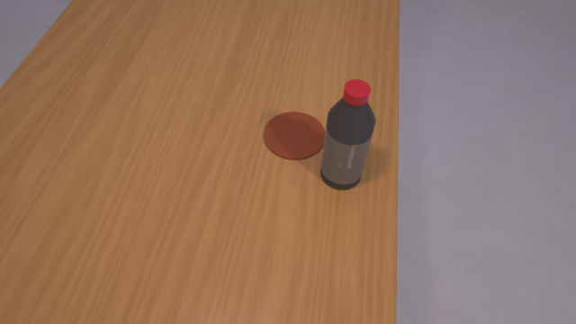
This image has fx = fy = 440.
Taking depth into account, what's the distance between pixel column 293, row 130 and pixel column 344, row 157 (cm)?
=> ~14.0 cm
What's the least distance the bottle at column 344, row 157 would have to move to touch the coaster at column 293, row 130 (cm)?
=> ~1.9 cm
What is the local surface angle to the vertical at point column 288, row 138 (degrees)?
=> ~90°
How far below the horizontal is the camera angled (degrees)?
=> ~52°
